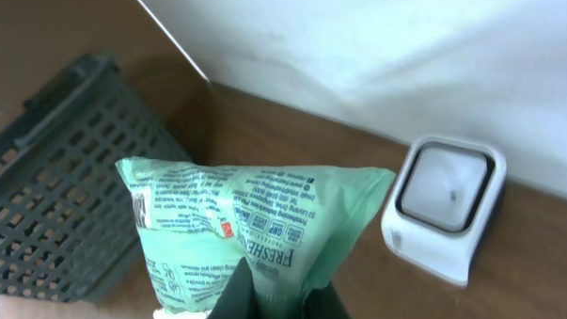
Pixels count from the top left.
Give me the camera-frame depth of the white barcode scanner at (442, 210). 29.0 cm
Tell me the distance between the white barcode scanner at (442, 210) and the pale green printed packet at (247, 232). 26.4 cm
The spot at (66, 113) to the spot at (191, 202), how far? 41.2 cm
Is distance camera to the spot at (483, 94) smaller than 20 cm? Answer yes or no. No
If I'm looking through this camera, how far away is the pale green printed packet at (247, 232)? 8.3 cm
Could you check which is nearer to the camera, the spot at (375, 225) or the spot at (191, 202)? The spot at (191, 202)
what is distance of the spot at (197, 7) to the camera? 58.9 cm
